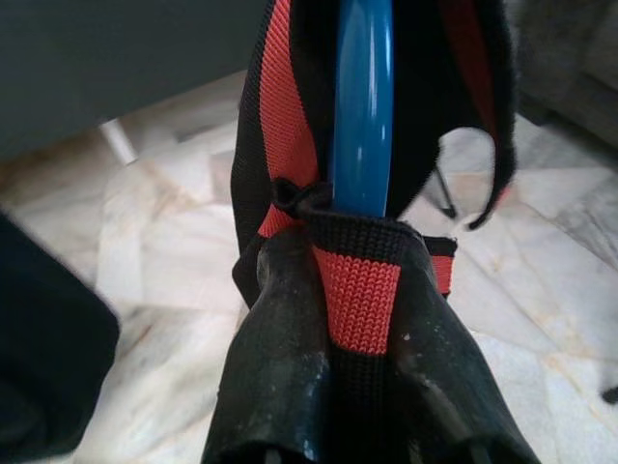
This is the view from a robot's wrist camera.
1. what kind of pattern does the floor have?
marble-like veining
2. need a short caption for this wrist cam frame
Gripper holding a glossy blue object
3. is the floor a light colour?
Yes, the floor is mostly pale.
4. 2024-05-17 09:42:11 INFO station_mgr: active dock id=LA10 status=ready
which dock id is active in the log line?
LA10
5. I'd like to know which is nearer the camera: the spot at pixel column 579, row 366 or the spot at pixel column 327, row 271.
spot at pixel column 327, row 271
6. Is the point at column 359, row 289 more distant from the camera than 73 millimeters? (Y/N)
N
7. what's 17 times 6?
102
